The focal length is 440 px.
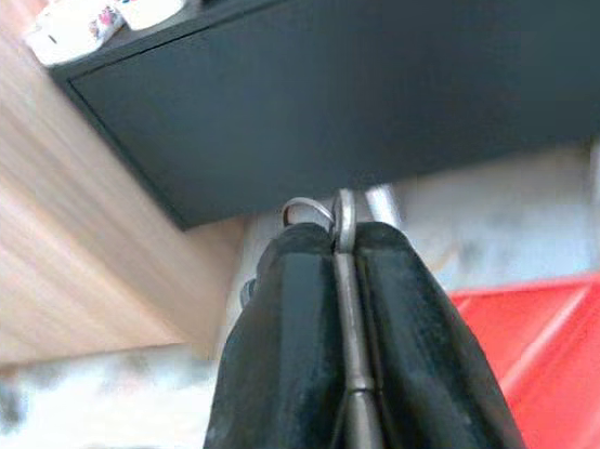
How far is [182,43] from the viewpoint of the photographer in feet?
1.883

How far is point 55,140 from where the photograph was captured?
0.610 m

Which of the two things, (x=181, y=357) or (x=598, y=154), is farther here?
(x=181, y=357)

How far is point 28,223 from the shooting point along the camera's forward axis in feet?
2.013

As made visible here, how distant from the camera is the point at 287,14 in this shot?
529mm

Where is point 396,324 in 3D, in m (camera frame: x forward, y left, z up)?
(0.061, -0.014, -0.014)

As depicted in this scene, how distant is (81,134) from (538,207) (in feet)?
2.625

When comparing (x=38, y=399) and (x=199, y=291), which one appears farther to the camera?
(x=38, y=399)

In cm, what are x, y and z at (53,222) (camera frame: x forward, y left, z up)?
(60.3, 33.1, 0.3)

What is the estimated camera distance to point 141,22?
1.977 ft

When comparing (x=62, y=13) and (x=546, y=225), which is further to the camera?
(x=546, y=225)

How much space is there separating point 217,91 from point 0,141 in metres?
0.272

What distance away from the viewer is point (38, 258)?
67.6cm

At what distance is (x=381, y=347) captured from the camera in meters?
0.061

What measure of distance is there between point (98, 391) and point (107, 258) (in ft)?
1.456

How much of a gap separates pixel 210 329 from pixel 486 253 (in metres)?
0.535

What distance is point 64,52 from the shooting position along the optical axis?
61.5 cm

